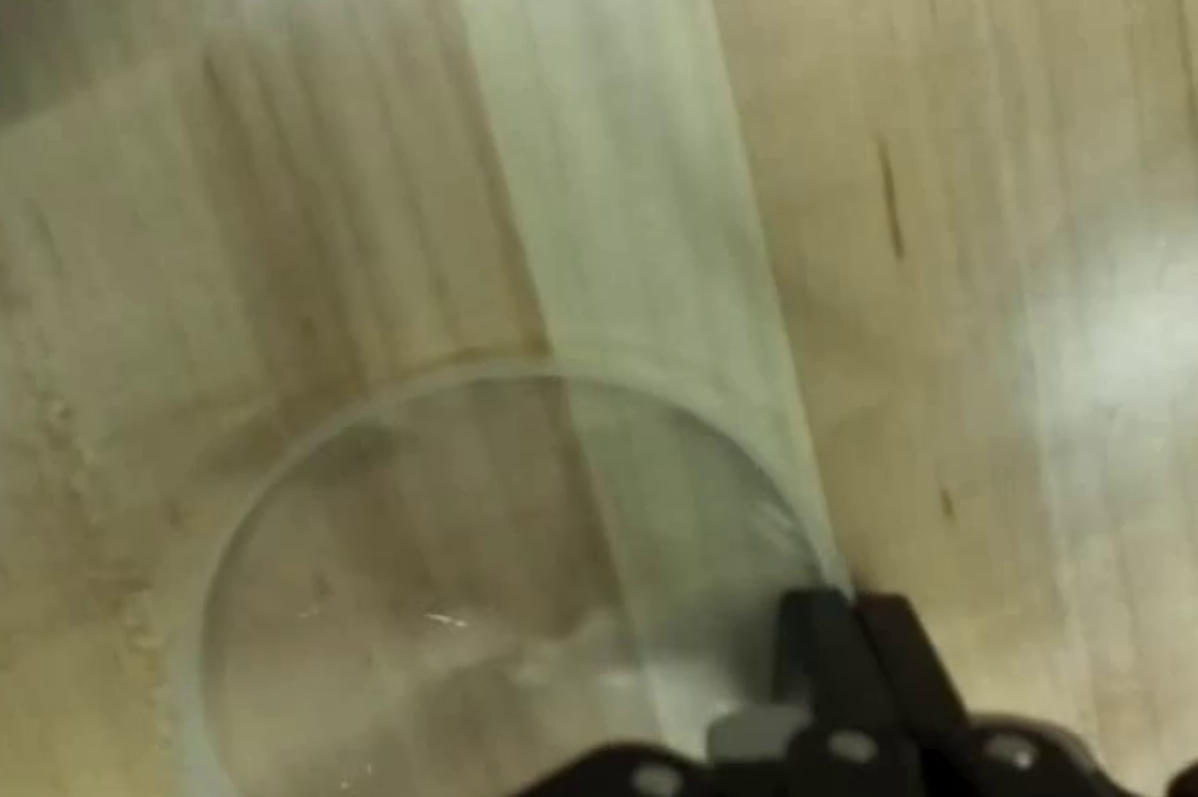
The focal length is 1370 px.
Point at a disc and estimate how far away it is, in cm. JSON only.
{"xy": [479, 652], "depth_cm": 17.1}
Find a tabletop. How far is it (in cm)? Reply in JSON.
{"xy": [1057, 483], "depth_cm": 17.1}
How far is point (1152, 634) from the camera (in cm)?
17.9
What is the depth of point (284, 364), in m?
0.16
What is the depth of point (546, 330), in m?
0.16
